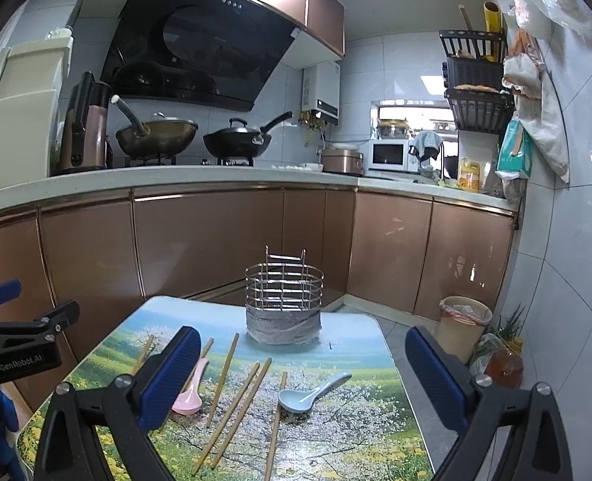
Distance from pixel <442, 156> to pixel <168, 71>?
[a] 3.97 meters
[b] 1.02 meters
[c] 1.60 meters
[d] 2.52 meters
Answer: [c] 1.60 meters
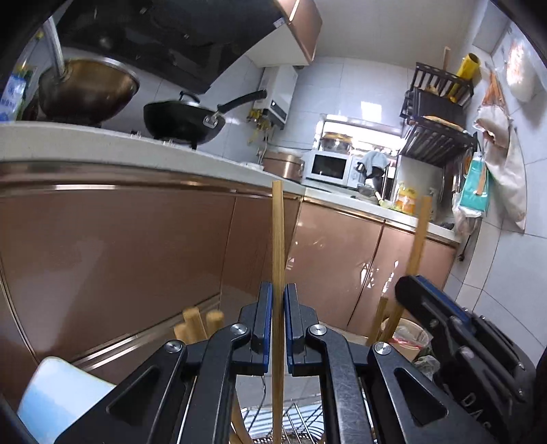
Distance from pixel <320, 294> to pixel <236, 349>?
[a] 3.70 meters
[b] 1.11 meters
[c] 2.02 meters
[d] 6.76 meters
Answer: [b] 1.11 meters
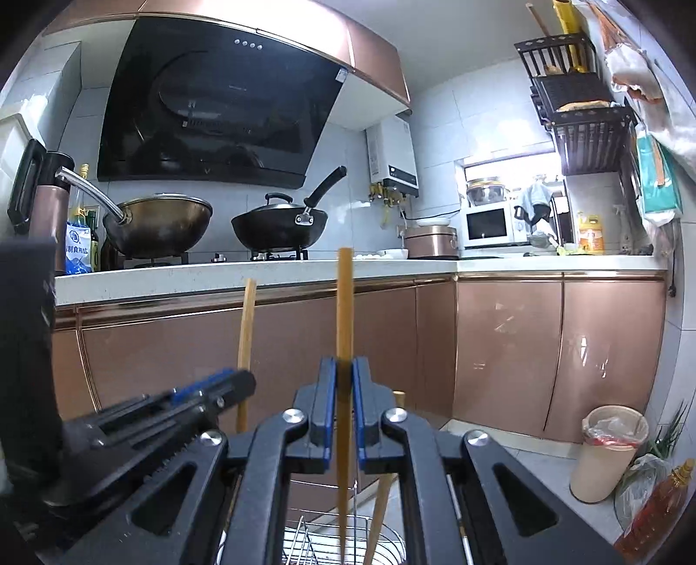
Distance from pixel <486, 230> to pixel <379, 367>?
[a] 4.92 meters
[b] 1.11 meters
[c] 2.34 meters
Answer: [b] 1.11 meters
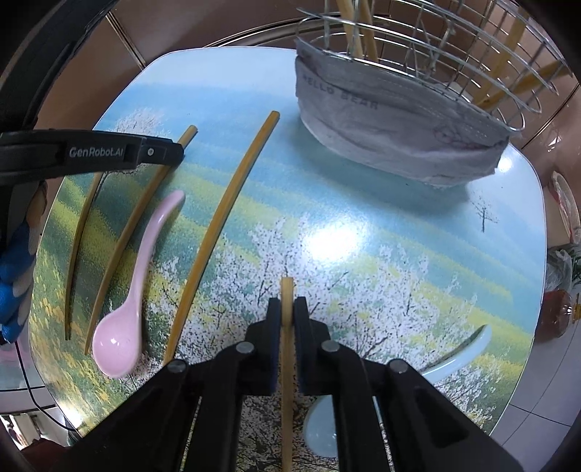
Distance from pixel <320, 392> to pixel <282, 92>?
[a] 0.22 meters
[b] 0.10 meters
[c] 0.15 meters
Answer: [a] 0.22 meters
